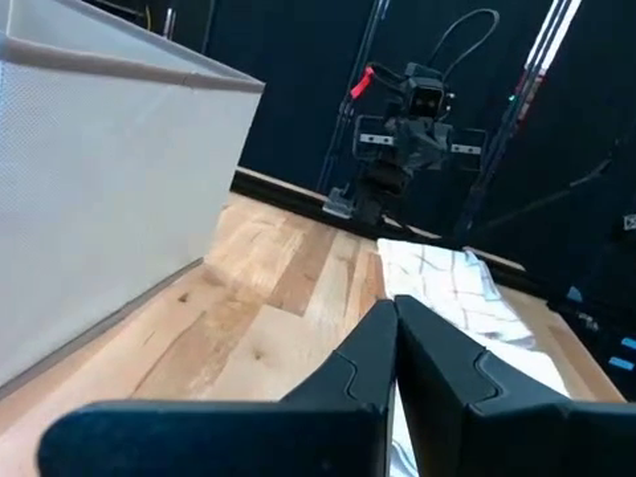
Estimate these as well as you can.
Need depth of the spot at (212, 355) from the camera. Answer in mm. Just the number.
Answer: 367
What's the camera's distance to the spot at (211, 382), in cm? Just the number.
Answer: 33.9
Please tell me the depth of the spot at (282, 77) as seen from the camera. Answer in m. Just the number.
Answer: 1.337
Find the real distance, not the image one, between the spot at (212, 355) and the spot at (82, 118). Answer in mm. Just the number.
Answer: 209
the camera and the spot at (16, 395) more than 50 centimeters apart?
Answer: No
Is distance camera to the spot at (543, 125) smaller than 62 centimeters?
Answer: No
